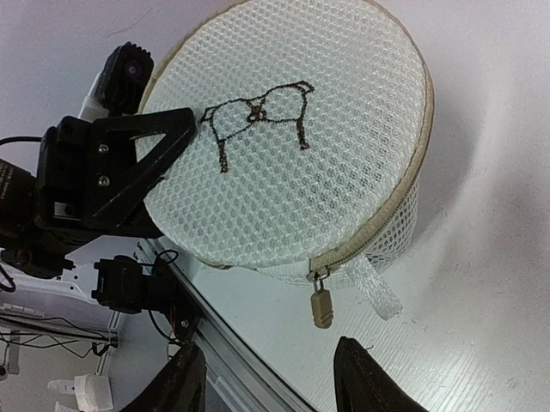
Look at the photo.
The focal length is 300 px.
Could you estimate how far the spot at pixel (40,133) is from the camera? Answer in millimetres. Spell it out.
Four hundred twenty-nine millimetres.
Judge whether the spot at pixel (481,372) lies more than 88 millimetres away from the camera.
Yes.
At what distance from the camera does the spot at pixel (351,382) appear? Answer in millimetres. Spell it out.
Seventy-eight millimetres.
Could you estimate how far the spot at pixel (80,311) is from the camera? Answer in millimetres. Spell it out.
Five hundred eighty-six millimetres.
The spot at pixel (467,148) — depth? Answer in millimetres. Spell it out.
Two hundred sixty-three millimetres.
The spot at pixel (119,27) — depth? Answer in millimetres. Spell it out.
Four hundred fifty millimetres.
